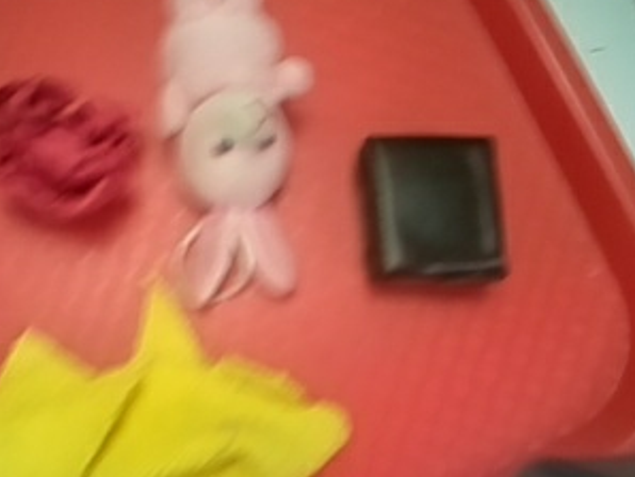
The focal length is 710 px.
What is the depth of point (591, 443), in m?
0.23
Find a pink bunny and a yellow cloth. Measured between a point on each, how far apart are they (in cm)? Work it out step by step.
Pink bunny: pixel (226, 75), depth ≈ 21.9 cm
Yellow cloth: pixel (167, 448), depth ≈ 22.2 cm
Gap in the image plane ≈ 11.8 cm
Depth gap = 22.2 - 21.9 = 0.3 cm
Straight-line distance = √(gap in the image plane² + depth gap²) = √(11.8² + 0.3²) = 11.8 cm
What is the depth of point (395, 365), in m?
0.24
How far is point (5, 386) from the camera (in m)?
0.23
